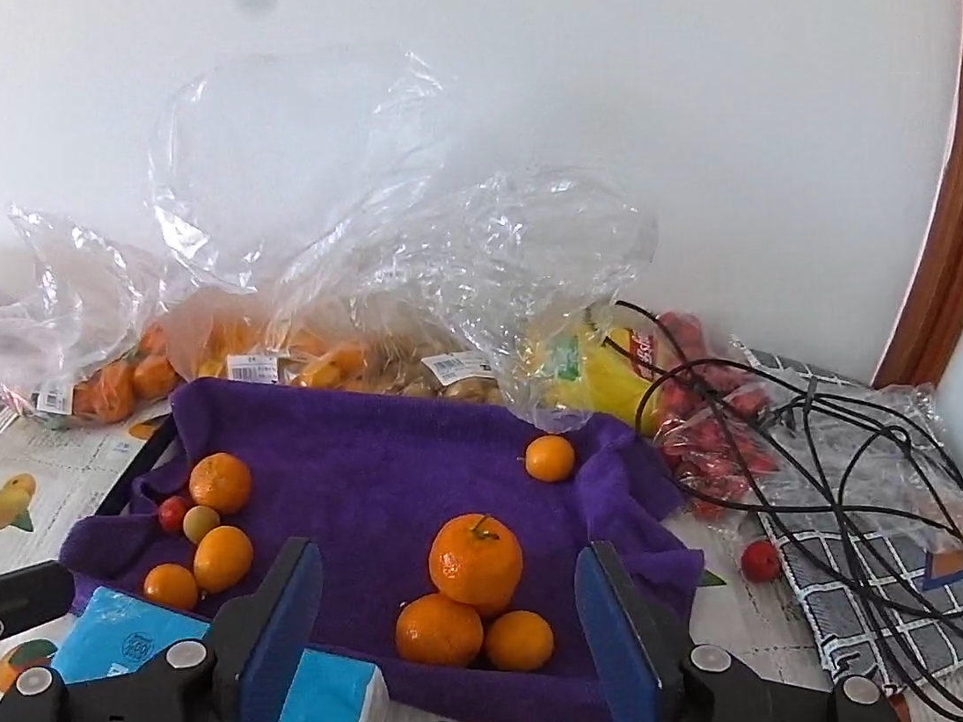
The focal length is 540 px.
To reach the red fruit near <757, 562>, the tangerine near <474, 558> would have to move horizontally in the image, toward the right.
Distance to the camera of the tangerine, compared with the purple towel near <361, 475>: closer.
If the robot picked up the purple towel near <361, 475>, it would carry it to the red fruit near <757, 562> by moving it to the right in the frame.
